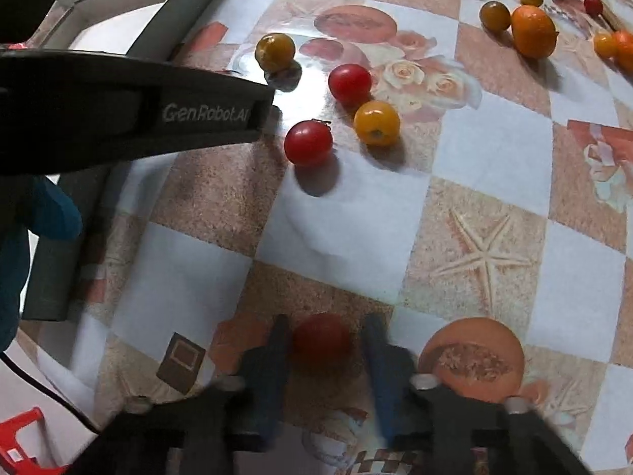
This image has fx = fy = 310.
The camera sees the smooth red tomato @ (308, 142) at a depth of 129 mm.
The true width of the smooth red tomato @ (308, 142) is 21 mm.
